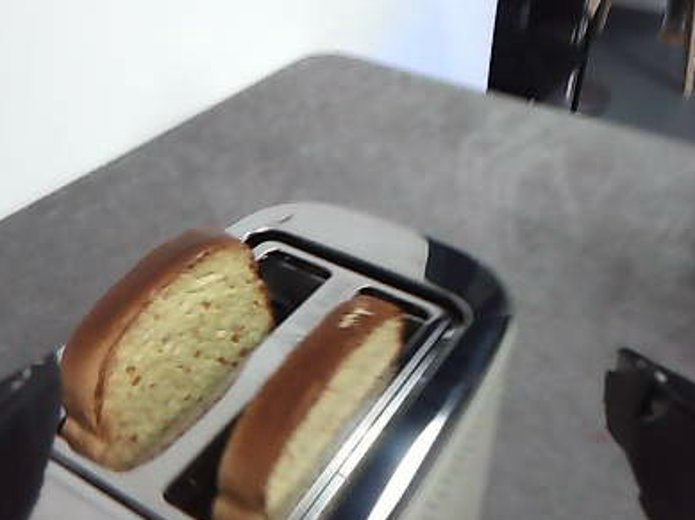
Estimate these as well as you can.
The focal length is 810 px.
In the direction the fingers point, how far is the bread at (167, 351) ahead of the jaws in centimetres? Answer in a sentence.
The forward distance from the fingertips along the tool axis to the bread at (167, 351) is 17.0 cm.
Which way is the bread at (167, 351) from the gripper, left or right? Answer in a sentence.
Horizontally, the bread at (167, 351) is offset from the gripper to the left.
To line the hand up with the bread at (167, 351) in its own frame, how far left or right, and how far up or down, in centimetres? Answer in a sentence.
The in-plane displacement from the gripper axis to the bread at (167, 351) amounts to 6.9 cm to the left and 9.3 cm down.
